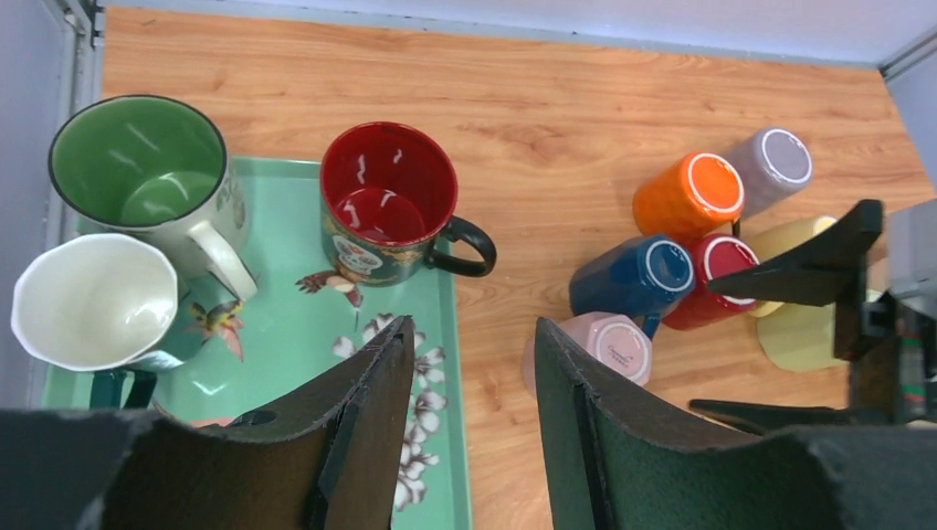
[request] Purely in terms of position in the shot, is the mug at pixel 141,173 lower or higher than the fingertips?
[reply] higher
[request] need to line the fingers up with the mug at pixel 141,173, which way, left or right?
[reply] left
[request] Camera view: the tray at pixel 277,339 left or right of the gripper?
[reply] left
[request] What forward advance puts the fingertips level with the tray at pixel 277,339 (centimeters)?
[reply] about 12.8 centimeters
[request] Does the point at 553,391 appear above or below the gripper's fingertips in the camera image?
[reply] below
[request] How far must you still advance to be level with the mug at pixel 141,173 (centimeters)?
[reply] about 22.5 centimeters
